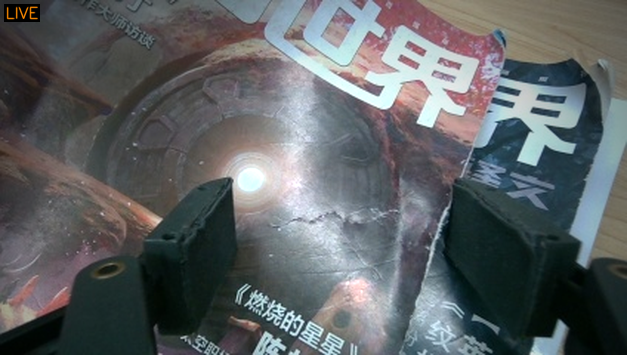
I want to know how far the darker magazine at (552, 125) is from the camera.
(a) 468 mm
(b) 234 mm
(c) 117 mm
(c) 117 mm
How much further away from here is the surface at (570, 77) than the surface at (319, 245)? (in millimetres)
20 mm.
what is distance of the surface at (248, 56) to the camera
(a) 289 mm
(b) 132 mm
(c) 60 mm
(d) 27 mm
(b) 132 mm
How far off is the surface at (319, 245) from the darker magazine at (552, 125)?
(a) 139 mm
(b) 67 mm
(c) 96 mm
(c) 96 mm
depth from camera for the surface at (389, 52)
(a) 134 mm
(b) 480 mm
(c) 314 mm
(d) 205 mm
(a) 134 mm
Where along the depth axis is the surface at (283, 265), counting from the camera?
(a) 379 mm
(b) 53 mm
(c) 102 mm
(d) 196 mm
(c) 102 mm
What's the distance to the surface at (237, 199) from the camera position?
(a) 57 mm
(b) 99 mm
(b) 99 mm
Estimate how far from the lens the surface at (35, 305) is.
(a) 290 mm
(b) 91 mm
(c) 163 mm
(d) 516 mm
(b) 91 mm
